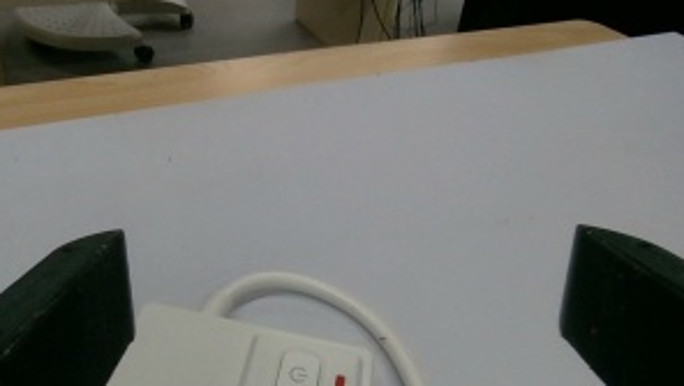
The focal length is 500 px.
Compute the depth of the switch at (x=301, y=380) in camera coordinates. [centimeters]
The depth is 15.9 cm.
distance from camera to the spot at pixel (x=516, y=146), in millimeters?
Estimated at 354 mm.
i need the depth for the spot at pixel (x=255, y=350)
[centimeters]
That's 16.5 cm.
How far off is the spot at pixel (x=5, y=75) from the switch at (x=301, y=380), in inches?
Around 70.5 in, point to point.
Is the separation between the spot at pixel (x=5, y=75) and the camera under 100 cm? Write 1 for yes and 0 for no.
0
